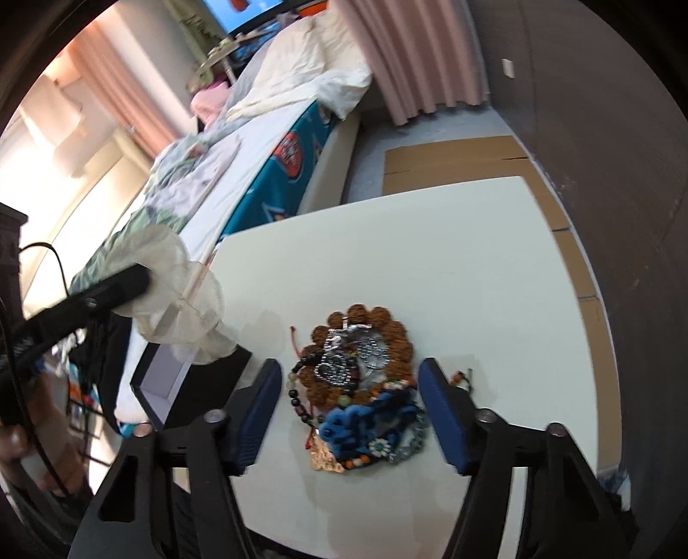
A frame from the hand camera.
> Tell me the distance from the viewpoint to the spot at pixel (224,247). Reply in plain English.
I'd estimate 38.6 centimetres.
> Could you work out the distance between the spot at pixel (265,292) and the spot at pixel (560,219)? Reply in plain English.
Somewhere around 91.3 centimetres.
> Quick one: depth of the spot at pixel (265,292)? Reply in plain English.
Depth: 29.3 centimetres.
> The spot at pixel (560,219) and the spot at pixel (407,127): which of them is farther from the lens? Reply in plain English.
The spot at pixel (407,127) is farther.
